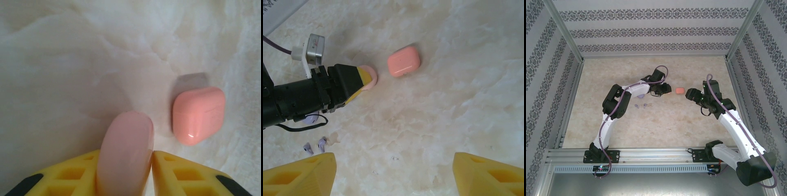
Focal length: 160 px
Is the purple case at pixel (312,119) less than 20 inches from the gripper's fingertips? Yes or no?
Yes.
